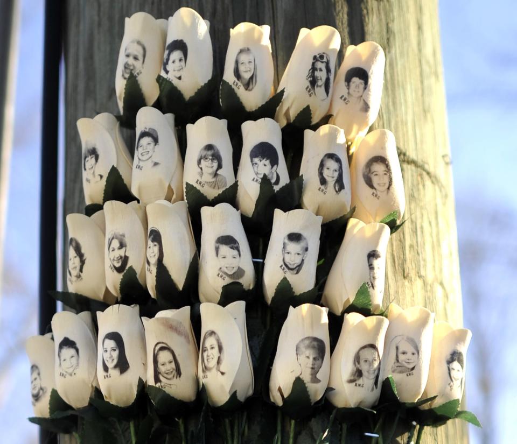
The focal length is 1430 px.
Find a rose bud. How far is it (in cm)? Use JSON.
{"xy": [224, 352], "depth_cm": 74.3}
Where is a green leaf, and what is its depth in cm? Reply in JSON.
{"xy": [297, 401], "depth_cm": 73.8}
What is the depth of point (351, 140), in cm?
82.0
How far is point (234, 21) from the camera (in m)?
0.842
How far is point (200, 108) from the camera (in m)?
0.819
